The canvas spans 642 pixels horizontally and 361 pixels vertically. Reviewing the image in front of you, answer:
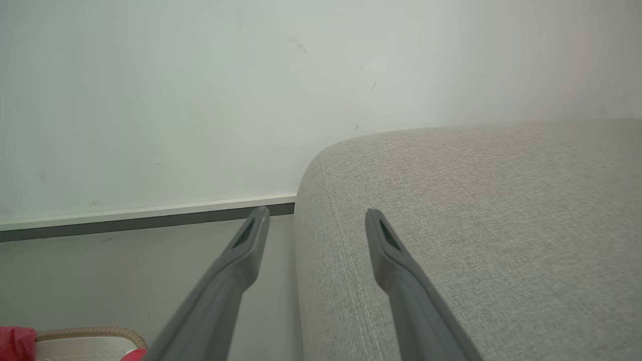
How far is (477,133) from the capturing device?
314 millimetres

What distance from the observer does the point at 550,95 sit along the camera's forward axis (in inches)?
23.91

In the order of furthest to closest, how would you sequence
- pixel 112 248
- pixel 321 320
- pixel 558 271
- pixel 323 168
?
1. pixel 112 248
2. pixel 323 168
3. pixel 321 320
4. pixel 558 271

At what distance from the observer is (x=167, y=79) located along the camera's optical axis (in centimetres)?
47.6

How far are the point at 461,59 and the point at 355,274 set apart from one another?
579 millimetres

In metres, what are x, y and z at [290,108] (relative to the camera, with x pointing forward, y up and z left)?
(0.547, 0.206, 0.066)

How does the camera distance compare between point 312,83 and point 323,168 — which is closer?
point 323,168

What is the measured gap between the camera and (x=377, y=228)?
93 millimetres

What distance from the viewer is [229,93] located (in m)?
0.510

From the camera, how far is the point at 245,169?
24.53 inches

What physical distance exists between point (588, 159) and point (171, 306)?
706mm

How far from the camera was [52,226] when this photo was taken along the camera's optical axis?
0.631m

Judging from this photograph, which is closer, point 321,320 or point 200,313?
point 200,313

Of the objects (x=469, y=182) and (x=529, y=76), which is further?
(x=529, y=76)

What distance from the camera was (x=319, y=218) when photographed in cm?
26.6

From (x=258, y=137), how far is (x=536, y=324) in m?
0.565

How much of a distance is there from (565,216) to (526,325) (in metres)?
0.107

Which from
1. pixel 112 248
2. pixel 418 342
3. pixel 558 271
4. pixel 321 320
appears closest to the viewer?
pixel 418 342

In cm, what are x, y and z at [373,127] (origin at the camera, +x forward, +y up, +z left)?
(60.3, 18.2, -13.4)

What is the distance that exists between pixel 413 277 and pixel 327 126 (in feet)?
1.805

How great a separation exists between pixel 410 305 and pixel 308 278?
0.187 m

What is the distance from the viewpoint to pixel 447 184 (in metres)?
0.231

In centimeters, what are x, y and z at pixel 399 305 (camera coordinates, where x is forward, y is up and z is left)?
(7.2, -3.1, -2.4)
